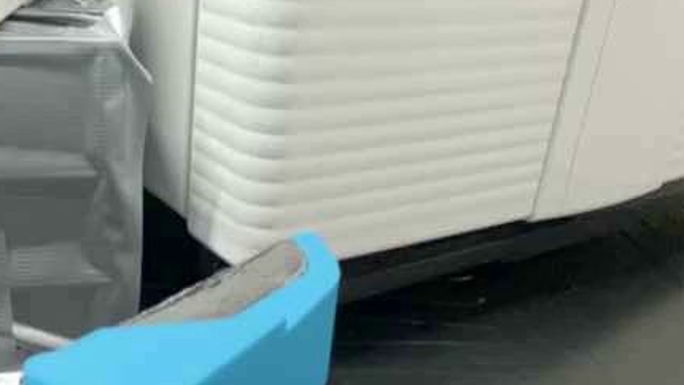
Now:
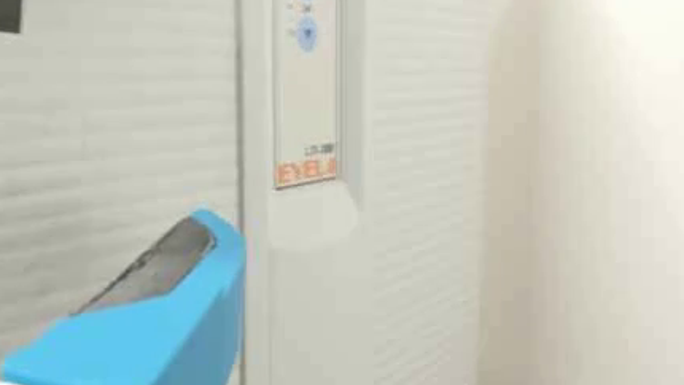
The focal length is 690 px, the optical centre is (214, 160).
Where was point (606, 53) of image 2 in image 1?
out of view
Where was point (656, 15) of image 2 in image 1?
out of view
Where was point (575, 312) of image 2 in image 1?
out of view
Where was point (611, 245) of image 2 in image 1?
out of view
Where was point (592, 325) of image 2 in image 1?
out of view
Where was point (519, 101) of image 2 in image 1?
out of view
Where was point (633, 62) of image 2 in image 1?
out of view
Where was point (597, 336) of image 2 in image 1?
out of view
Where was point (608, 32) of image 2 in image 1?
out of view
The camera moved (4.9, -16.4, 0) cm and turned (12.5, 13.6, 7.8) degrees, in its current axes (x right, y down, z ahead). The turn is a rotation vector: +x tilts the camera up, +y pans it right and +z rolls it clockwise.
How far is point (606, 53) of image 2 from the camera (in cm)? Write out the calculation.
Match in image 1: out of view, so can't triangulate
Depth by eye ≈ 38.5 cm
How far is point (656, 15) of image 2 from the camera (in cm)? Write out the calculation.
Match in image 1: out of view, so can't triangulate
Depth by eye ≈ 36.5 cm
